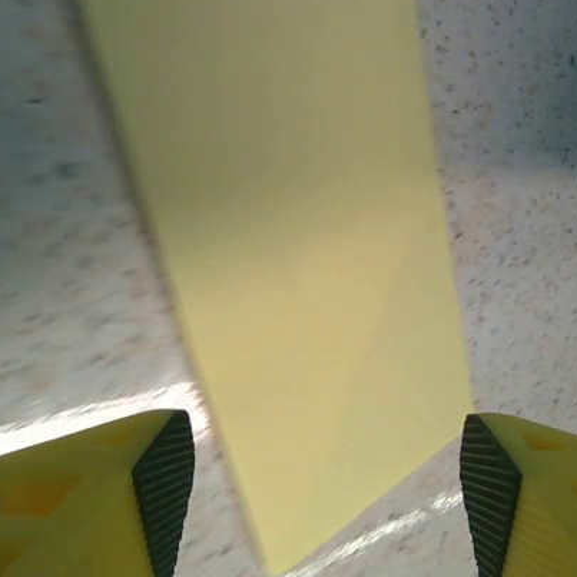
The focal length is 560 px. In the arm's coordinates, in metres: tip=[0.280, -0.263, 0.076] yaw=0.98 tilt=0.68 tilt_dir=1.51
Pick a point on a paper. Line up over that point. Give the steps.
Paper: at (251, 12)
Spot straight below the gripper: (186, 333)
Offset right in the picture ≈ 0.019 m
Offset up in the picture ≈ 0.083 m
Picture right, in the arm's axes = (cos(yaw), sin(yaw)) = (cos(0.98), sin(0.98)) = (0.557, 0.830)
Picture up, in the arm's axes = (-sin(yaw), cos(yaw)) = (-0.830, 0.557)
Move = offset right · picture right + offset up · picture up = 0.019 · (0.557, 0.830) + 0.083 · (-0.830, 0.557) = (-0.058, 0.062) m
Goal = tip + move = (0.280, -0.263) + (-0.058, 0.062) = (0.222, -0.201) m
Distance to move = √((-0.058)² + 0.062²) = 0.085 m
Lined up to begin with (within 0.02 m)? 0.085 ≥ 0.02, so no
